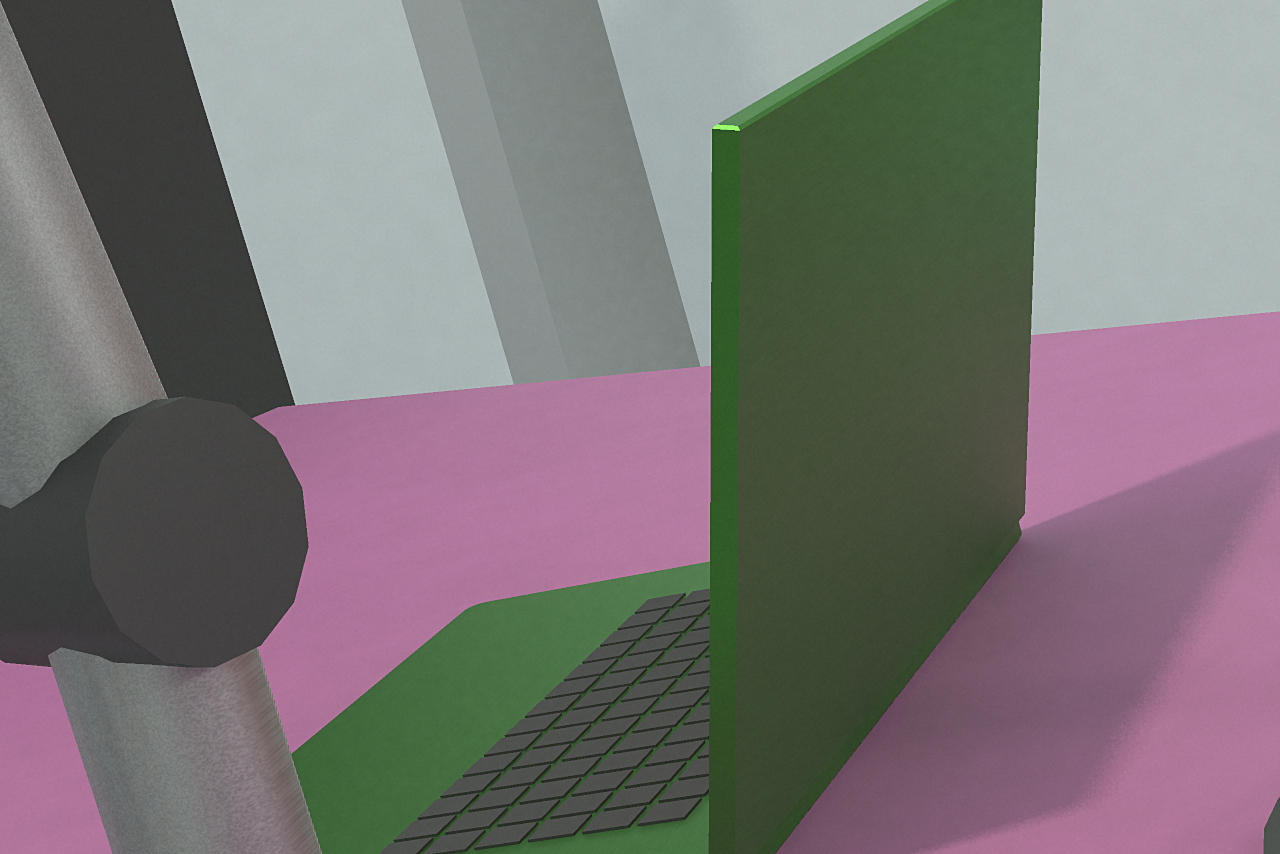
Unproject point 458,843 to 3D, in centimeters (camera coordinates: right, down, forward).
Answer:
(-5.8, 13.2, 102.2)

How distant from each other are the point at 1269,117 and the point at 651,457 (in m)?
2.315

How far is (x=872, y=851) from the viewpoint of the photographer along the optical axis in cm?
94.6

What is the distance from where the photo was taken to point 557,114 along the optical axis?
2741 mm

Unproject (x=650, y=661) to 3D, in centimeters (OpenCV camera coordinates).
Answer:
(0.4, 8.5, 117.2)

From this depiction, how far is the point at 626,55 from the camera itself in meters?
3.933

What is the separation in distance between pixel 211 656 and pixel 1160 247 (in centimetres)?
308.9

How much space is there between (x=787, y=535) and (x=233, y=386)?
4.631ft

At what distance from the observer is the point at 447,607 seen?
1.406m

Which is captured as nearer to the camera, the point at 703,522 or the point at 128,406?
the point at 128,406

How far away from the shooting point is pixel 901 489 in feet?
3.501

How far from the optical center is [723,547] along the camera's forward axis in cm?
90.1

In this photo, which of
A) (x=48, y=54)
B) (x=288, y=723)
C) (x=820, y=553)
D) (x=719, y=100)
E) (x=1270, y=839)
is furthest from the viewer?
(x=719, y=100)

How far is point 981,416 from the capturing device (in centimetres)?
116.6

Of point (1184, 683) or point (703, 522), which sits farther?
point (703, 522)

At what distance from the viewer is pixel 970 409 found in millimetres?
1149

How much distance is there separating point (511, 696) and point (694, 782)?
0.591 ft
